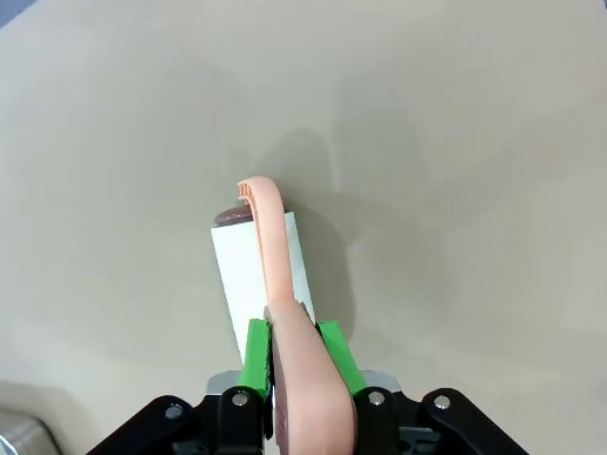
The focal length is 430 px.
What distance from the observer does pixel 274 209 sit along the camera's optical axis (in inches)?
6.60

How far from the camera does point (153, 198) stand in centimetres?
25.7

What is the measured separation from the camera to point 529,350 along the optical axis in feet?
0.700

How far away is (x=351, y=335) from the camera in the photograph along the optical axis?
242mm

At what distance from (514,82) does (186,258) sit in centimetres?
21.3

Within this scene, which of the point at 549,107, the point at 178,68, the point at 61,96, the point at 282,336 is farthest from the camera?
the point at 61,96

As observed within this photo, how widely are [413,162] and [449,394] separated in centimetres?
13.2

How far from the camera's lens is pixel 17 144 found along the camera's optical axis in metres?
0.285

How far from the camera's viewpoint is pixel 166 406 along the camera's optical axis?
97 mm

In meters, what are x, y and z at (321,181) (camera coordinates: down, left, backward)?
(-0.024, -0.010, -0.225)

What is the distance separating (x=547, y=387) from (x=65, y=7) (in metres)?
0.409

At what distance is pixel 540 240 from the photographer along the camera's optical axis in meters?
0.199

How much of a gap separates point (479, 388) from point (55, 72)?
35.4 cm

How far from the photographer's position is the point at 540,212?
0.195 metres

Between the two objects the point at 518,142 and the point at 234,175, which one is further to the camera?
the point at 234,175

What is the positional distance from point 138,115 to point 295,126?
0.104 m

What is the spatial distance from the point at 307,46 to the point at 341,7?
0.090 feet

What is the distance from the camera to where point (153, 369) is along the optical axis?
294mm

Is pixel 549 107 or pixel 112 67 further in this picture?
pixel 112 67

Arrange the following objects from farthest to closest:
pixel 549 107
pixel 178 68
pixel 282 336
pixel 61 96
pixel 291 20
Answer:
1. pixel 61 96
2. pixel 178 68
3. pixel 291 20
4. pixel 549 107
5. pixel 282 336

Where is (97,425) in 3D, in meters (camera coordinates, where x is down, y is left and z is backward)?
(0.185, 0.195, -0.338)

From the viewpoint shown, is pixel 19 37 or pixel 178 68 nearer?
pixel 178 68

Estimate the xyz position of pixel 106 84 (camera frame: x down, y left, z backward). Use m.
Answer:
(-0.094, 0.129, -0.248)
